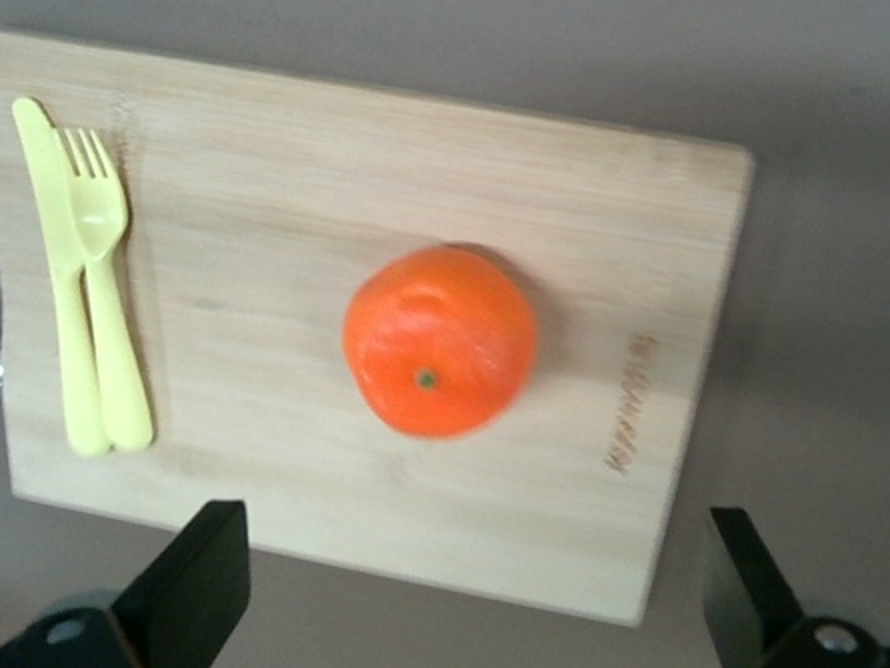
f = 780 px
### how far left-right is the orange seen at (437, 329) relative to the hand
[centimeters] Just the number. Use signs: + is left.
2.2

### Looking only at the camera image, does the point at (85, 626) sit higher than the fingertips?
no

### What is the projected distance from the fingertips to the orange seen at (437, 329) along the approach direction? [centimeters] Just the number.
12.2

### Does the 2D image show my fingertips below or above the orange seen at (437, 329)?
below

